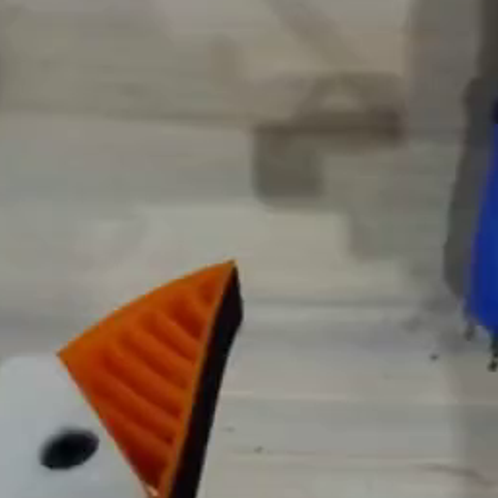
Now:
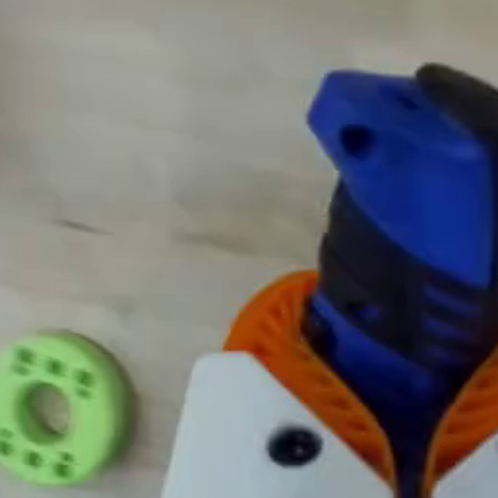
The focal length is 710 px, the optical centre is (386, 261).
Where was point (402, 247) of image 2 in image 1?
moved
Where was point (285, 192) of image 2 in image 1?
out of view
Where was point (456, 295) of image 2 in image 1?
moved
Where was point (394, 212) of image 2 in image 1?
moved
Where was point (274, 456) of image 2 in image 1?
on the gripper
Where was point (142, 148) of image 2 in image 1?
out of view
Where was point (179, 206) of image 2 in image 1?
out of view
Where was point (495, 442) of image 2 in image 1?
on the gripper
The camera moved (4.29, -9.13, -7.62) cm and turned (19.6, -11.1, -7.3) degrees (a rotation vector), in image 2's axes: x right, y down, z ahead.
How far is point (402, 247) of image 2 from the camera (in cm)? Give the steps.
In image 1: it moved, so can't triangulate
Estimated depth ~ 15.6 cm
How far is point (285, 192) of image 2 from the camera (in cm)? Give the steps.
In image 1: out of view, so can't triangulate
Estimated depth ~ 40.3 cm
